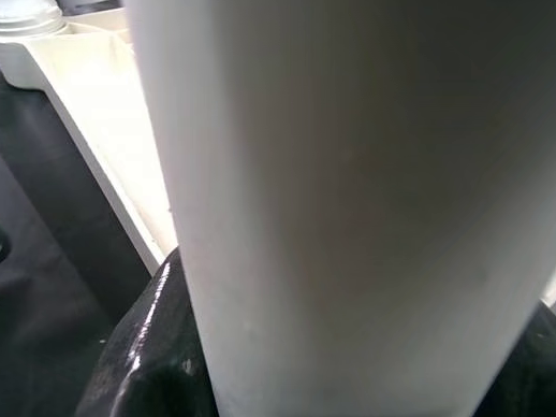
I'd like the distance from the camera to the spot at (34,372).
roughly 0.156 metres
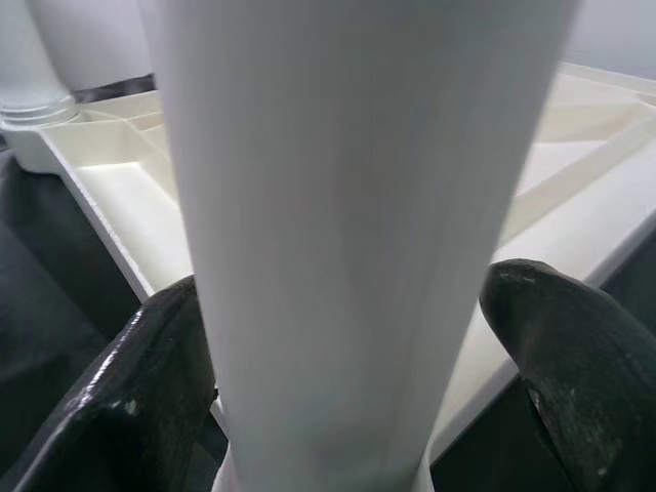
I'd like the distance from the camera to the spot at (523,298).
roughly 0.079 metres
